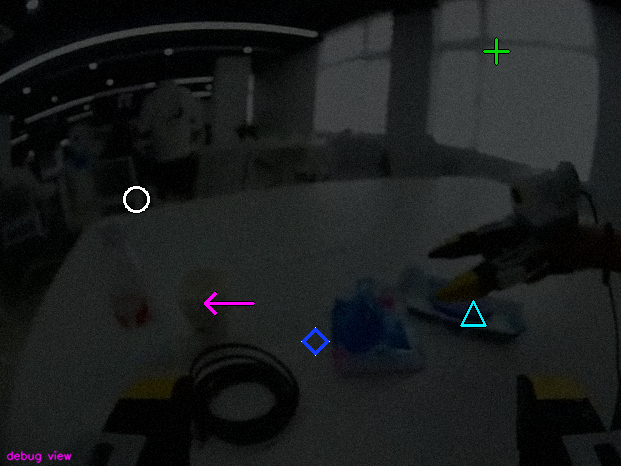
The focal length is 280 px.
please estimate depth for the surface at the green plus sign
roughly 1736 millimetres
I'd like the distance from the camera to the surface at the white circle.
roughly 1905 millimetres
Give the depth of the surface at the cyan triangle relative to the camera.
roughly 336 millimetres
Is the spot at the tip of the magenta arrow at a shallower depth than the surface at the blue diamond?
yes
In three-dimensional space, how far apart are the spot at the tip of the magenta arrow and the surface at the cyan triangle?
roughly 349 millimetres
